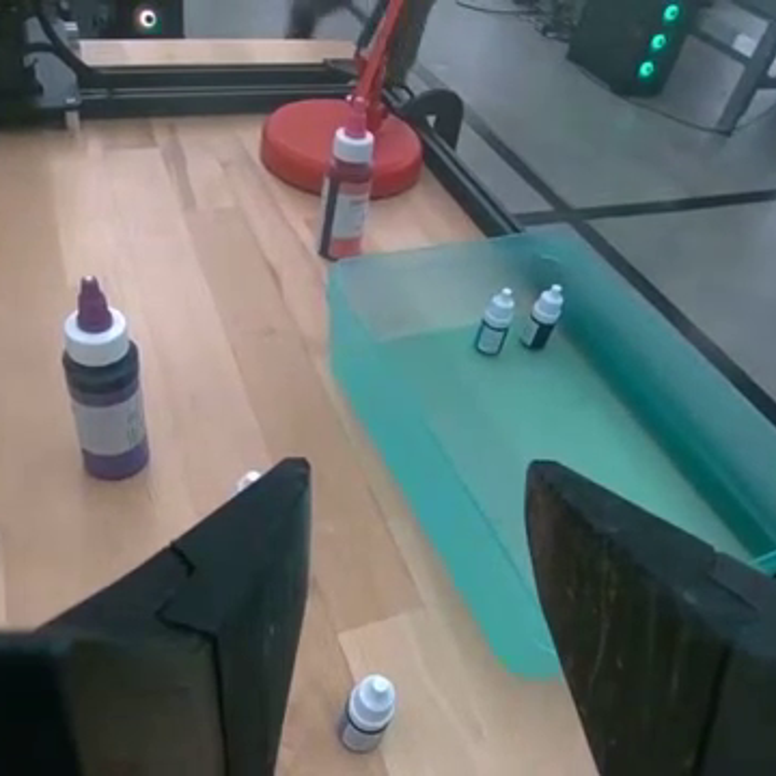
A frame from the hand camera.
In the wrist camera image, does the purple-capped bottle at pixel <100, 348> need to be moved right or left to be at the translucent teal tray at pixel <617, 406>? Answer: right
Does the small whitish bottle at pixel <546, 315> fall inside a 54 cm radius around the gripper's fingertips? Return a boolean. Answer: true
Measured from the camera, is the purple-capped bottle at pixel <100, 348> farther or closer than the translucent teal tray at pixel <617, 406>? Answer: closer
